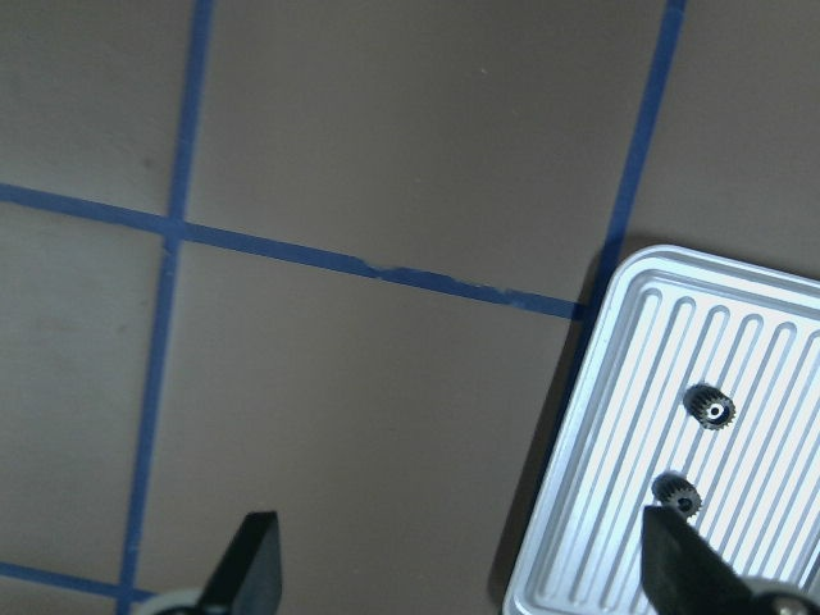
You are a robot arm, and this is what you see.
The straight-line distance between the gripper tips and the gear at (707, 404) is 23 centimetres.
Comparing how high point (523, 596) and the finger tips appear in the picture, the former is lower.
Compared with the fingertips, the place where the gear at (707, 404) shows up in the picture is higher.
